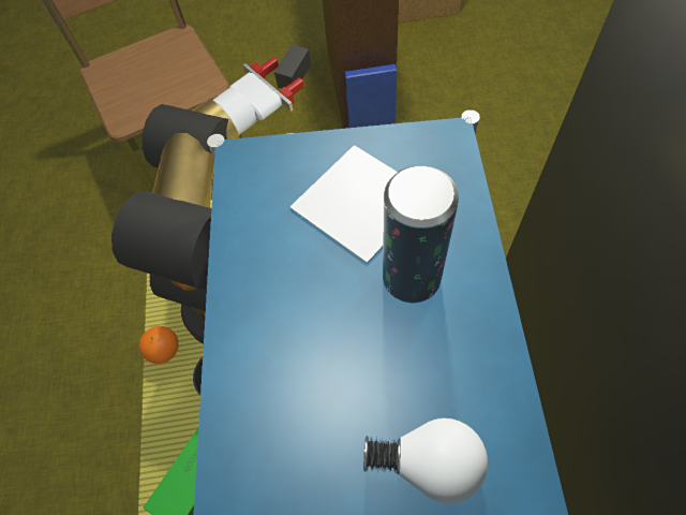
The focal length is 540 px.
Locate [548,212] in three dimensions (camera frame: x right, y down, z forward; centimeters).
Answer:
(45.8, -9.9, 121.2)

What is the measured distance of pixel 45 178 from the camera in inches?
91.54

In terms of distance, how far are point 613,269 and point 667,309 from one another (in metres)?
0.152

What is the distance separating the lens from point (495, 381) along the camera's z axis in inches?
17.60

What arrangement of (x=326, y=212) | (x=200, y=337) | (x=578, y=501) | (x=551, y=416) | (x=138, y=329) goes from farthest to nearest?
1. (x=138, y=329)
2. (x=551, y=416)
3. (x=578, y=501)
4. (x=200, y=337)
5. (x=326, y=212)

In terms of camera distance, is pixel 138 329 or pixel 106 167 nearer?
pixel 138 329

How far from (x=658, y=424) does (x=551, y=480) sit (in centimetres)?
62.1

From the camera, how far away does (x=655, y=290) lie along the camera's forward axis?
849mm

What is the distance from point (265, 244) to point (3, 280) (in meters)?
1.996

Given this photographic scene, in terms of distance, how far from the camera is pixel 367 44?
1974mm

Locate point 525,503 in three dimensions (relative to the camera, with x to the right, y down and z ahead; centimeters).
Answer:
(13.5, 18.2, 40.2)

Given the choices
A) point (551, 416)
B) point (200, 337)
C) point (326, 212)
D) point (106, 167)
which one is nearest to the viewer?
point (326, 212)

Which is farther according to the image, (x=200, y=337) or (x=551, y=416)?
(x=551, y=416)

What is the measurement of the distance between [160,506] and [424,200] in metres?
0.629

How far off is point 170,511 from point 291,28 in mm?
2447

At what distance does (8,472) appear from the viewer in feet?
5.721

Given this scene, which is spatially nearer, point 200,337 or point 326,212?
point 326,212

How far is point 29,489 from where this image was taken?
171.4 centimetres

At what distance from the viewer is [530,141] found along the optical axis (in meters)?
2.267

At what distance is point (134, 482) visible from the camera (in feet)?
5.599

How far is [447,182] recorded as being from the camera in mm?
383

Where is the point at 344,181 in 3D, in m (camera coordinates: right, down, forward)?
(0.002, -0.077, 0.550)

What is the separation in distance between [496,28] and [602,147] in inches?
75.77
